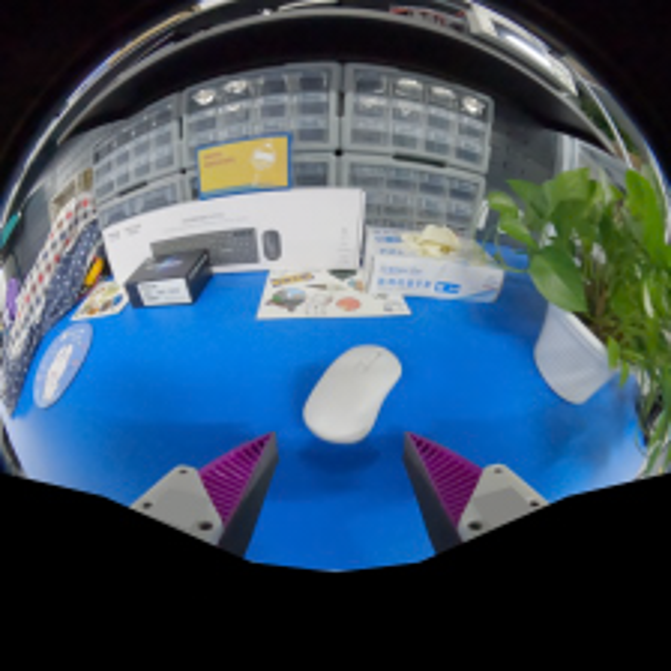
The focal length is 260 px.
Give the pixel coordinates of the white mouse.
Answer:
(351, 390)

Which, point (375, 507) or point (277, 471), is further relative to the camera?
point (277, 471)

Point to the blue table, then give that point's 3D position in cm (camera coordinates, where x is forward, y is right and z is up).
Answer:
(181, 420), at (22.0, -15.6, -8.7)

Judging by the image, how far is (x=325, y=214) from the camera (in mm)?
370

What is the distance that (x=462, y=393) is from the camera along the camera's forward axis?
0.838ft

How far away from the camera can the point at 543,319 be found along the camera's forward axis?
365 mm

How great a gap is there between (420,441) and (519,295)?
0.44m

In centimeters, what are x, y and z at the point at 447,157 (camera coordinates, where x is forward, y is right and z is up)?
(35.4, 19.9, 31.6)

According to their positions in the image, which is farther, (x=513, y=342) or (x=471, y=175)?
(x=471, y=175)

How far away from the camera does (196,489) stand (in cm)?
7.9

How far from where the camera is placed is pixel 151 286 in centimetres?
33.3

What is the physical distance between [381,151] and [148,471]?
1.763ft

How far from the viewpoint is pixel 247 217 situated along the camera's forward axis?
0.36 metres

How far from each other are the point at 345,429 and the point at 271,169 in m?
0.35

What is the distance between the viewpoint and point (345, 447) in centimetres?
21.3

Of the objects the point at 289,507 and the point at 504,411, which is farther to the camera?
the point at 504,411

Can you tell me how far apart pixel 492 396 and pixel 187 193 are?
57.6cm

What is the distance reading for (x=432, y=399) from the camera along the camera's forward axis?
251 mm

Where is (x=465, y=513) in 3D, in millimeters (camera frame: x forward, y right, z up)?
(66, 45, -63)
